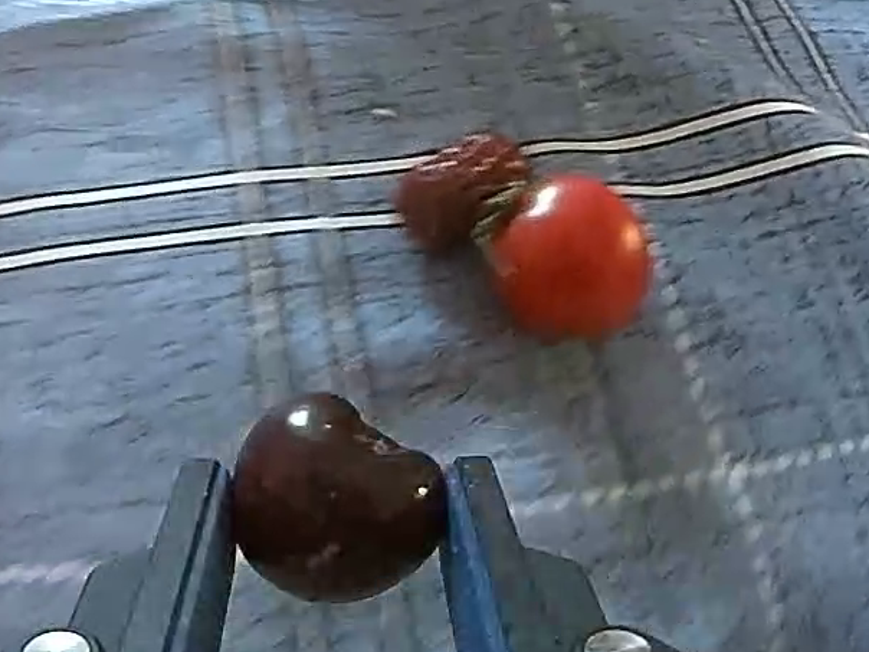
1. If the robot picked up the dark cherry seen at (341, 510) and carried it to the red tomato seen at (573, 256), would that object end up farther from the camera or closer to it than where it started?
farther
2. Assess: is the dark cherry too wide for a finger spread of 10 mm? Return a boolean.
true
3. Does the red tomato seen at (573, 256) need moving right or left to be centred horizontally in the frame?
left
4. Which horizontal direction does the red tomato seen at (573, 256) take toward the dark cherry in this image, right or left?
left
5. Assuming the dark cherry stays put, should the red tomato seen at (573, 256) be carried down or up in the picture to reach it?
down
